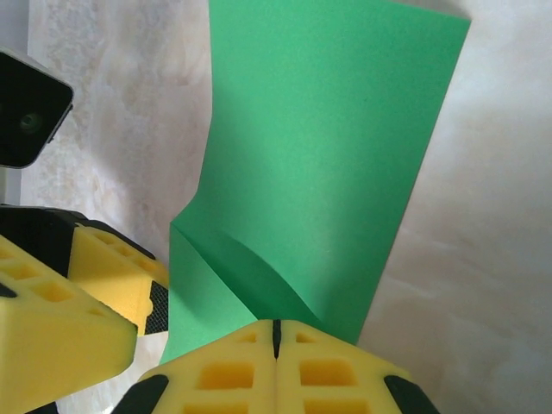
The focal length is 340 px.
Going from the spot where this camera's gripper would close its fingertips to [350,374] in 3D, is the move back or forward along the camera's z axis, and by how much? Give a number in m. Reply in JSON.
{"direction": "back", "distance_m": 0.026}

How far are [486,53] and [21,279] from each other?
0.459 ft

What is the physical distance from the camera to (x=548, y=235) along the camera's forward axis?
0.07 m

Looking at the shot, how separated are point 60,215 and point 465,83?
0.17 m

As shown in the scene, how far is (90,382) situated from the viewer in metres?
0.10

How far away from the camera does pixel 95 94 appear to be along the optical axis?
264 millimetres

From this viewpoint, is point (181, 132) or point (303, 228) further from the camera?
point (181, 132)

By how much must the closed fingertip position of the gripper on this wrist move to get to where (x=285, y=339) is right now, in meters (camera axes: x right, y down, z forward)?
(0.002, -0.005, -0.015)

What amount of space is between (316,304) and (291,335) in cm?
2.6

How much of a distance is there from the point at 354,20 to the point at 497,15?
37 millimetres

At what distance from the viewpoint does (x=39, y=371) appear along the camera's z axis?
9.1 cm

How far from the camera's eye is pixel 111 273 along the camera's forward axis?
0.15 metres

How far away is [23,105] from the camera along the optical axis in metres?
0.14

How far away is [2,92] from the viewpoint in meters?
0.12

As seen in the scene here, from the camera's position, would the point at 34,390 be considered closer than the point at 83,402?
Yes

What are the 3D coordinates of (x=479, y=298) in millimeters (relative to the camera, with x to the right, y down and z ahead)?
(45, 19, 74)

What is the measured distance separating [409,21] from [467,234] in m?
0.05

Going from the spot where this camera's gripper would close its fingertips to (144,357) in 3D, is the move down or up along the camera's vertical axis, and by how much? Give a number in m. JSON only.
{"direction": "down", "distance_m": 0.052}

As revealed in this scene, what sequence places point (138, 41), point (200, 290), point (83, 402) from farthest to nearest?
point (83, 402)
point (138, 41)
point (200, 290)

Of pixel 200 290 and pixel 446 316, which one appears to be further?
pixel 200 290

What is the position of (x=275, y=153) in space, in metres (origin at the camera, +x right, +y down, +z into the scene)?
(0.000, -0.020, 0.119)

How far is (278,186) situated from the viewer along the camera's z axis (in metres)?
0.12

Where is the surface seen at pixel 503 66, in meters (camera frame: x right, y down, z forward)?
(0.047, -0.030, 0.070)

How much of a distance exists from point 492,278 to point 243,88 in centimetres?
10.4

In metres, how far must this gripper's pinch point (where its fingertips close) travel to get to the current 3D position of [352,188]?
0.05

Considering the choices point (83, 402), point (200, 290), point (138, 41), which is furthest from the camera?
point (83, 402)

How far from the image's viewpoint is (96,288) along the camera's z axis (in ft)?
0.49
